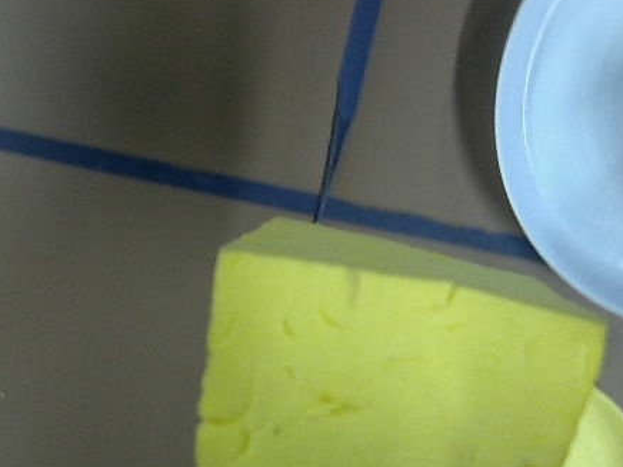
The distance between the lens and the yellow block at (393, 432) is 10.5 cm.
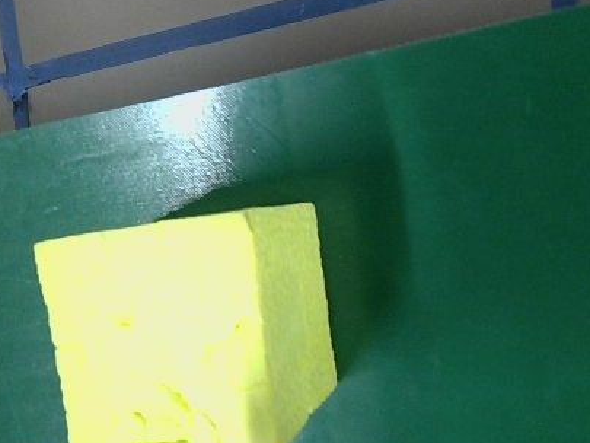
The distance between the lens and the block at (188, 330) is 16.1 cm.
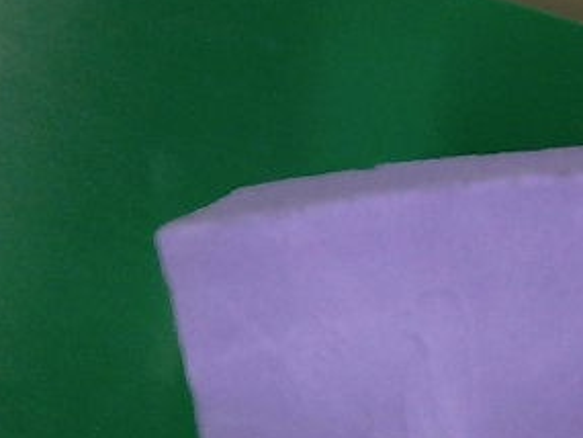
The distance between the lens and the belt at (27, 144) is 23.5 cm.
